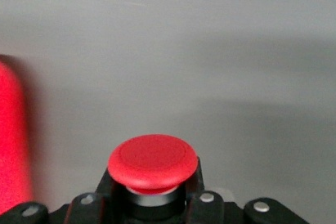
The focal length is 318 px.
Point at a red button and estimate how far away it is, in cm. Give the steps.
Location: (153, 161)
Edge pixels: (108, 164), (197, 164)
Span in pixels = 197 − 108 = 89 px
True span ≈ 3.9 cm
Distance = focal length × true span / span in pixels = 318 × 3.9 / 89 = 13.9 cm
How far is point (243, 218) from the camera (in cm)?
11.2
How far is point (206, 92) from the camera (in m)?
0.30
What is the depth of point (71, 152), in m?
0.34
